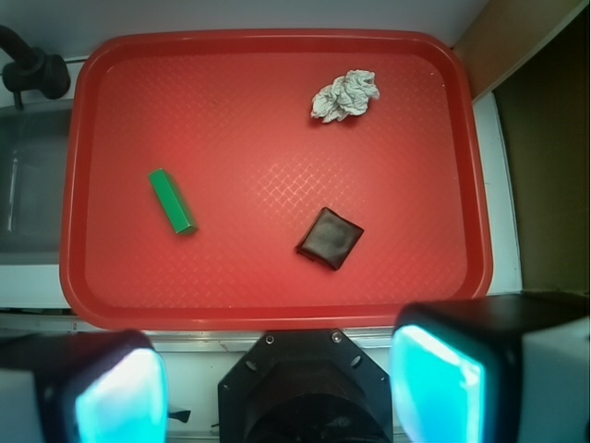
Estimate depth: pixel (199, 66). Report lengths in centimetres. The camera sees pixel (199, 66) at a depth of 31.1 centimeters.
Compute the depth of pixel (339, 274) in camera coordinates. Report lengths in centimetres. Seen from the camera, pixel (339, 274) lies at a depth of 29.1 centimeters.
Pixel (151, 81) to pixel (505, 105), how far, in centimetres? The distance separating pixel (151, 81) and pixel (505, 105) is roughly 38.0 centimeters.
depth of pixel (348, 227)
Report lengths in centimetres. In camera coordinates, pixel (348, 227) has a depth of 27.5 centimeters.
